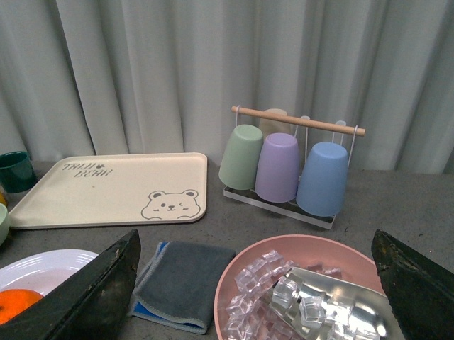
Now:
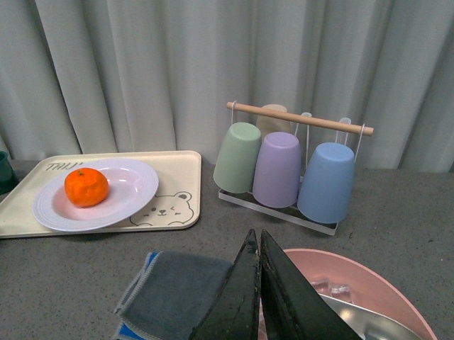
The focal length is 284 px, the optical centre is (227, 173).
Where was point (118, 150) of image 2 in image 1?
[129, 152]
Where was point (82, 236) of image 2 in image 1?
[98, 228]
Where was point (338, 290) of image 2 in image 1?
[330, 271]
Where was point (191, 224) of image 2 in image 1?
[198, 218]
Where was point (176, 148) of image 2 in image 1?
[184, 149]
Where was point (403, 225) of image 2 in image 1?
[396, 221]
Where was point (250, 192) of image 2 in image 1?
[253, 189]
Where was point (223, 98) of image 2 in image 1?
[228, 102]
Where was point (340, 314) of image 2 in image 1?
[333, 290]
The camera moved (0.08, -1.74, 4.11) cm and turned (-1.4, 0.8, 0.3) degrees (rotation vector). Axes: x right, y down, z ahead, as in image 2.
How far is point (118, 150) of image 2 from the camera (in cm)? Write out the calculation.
Match in image 1: (129, 152)
Lens distortion: small
With the camera's turn undone = (129, 152) rotated by (1.4, -0.8, -0.3) degrees = (124, 145)
Shift in x = 124 - 118 = 6 px, too small to triangulate
Depth by eye ≈ 70.3 cm
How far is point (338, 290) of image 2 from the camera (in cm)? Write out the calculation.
Match in image 1: (330, 271)
Lens distortion: small
With the camera's turn undone = (330, 271) rotated by (1.4, -0.8, -0.3) degrees = (325, 262)
Shift in y = 262 - 290 = -28 px
Pixels from centre = 262 - 173 = 89 px
Depth = (focal length · move down - pixels from centre · move ahead) / shift = (284 · (-1.74) - 89 · 4.11) / (-28) = (-494.16 - 365.79) / (-28) = -859.95 / (-28) = 30.7 cm
